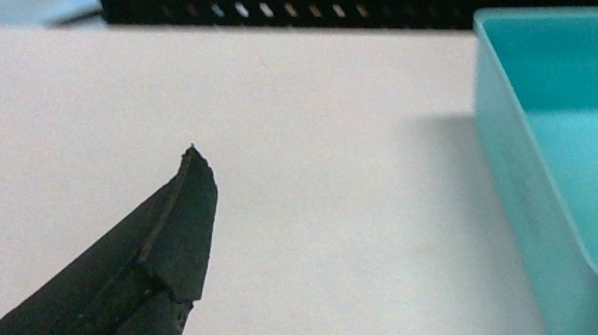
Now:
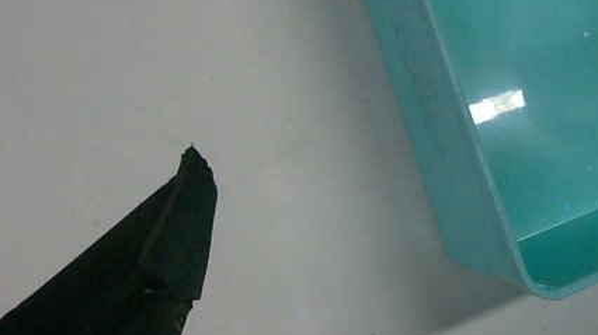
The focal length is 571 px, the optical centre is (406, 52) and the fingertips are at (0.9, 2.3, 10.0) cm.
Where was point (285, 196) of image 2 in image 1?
[410, 284]
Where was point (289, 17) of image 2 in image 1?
[427, 162]
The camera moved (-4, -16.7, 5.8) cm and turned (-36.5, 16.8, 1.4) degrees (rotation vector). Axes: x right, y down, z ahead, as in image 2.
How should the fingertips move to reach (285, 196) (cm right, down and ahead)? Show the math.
Same point in image 1: (410, 284)
Lens distortion: small
Without the rotation = (410, 284) rotated by (36.5, -16.8, -1.4) degrees = (237, -94)
Parallax in y = -94 − 196 = -290 px
Pixels from centre = -94 − 52 = -146 px
Depth = (focal length × move down − pixels from centre × move ahead) ÷ parallax = (571 × (-16.7) − (-146) × 5.8) ÷ (-290) = (-9535.7 − (-846.8)) ÷ (-290) = -8688.9 ÷ (-290) = 30.0 cm
Right of the camera = (x − centre x) × depth ÷ focal length = (285 − 406) × 30.0 ÷ 571 = -6.4 cm
Down from the camera = (y − centre y) × depth ÷ focal length = (196 − 52) × 30.0 ÷ 571 = 7.6 cm
From the fingertips = (right, down, depth) − fingertips = (-6.4, 7.6, 30.0) − (0.9, 2.3, 10.0) = (-7.3, 5.3, 20.0) cm
Is that point where the fingertips would close? no
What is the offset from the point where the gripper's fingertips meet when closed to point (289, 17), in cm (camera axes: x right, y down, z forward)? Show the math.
Same point in image 1: (427, 162)
Lens distortion: small
Without the rotation = (427, 162) rotated by (36.5, -16.8, -1.4) degrees = (242, -226)
Parallax in y = -226 − 17 = -243 px
Pixels from centre = -226 − 52 = -278 px
Depth = (focal length × move down − pixels from centre × move ahead) ÷ parallax = (571 × (-16.7) − (-278) × 5.8) ÷ (-243) = (-9535.7 − (-1612.4)) ÷ (-243) = -7923.3 ÷ (-243) = 32.6 cm
Right of the camera = (x − centre x) × depth ÷ focal length = (289 − 406) × 32.6 ÷ 571 = -6.7 cm
Down from the camera = (y − centre y) × depth ÷ focal length = (17 − 52) × 32.6 ÷ 571 = -2.0 cm
From the fingertips = (right, down, depth) − fingertips = (-6.7, -2.0, 32.6) − (0.9, 2.3, 10.0) = (-7.6, -4.3, 22.6) cm
Is that point where the fingertips would close? no
